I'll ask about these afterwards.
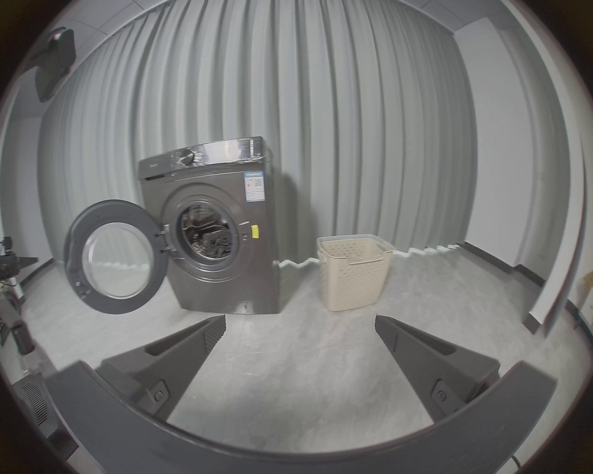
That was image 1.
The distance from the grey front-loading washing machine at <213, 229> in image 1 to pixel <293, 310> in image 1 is 0.621 meters.
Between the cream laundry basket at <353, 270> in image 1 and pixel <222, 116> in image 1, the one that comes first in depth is the cream laundry basket at <353, 270> in image 1.
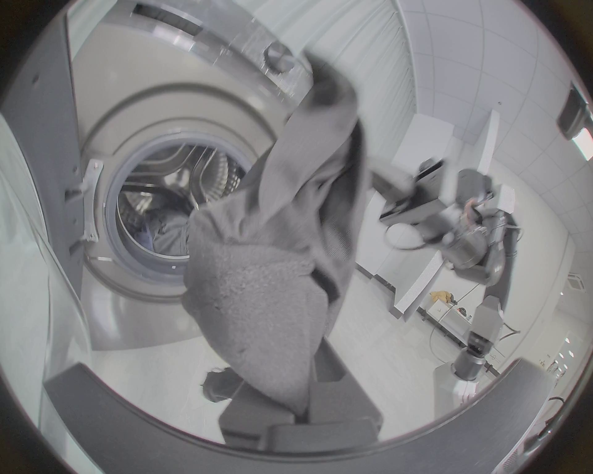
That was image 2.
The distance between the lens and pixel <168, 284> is 0.301 meters.
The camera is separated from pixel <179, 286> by 0.325 meters.
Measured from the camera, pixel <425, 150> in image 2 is 1.888 meters away.
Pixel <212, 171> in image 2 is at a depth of 0.500 meters.
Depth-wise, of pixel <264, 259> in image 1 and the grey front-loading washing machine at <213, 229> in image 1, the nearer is pixel <264, 259> in image 1.
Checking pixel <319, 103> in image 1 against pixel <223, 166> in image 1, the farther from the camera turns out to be pixel <319, 103> in image 1.
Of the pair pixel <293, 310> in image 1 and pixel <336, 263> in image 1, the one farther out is pixel <293, 310> in image 1.
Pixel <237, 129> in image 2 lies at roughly 0.238 meters from the camera.
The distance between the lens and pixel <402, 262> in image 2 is 2.193 meters.
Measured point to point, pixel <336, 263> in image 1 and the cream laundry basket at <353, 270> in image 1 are 0.097 meters apart.
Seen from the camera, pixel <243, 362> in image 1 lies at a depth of 0.550 meters.
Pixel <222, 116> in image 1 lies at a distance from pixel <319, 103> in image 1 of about 0.679 meters.
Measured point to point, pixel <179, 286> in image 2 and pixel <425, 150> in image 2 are 3.161 meters apart.
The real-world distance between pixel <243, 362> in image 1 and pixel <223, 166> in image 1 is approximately 0.786 meters.
